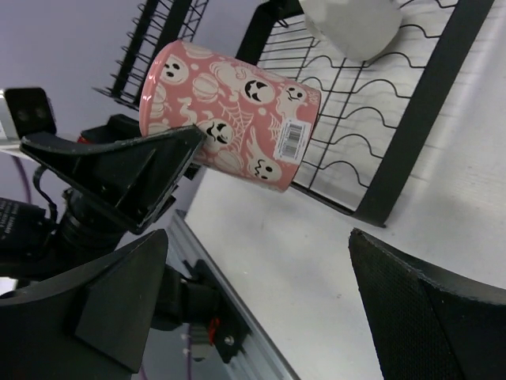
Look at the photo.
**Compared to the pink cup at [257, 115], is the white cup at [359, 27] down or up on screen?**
up

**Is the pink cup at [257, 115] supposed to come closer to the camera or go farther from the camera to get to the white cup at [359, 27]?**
farther

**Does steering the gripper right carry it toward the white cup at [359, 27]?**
yes

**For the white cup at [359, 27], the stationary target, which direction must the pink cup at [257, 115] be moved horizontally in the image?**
right

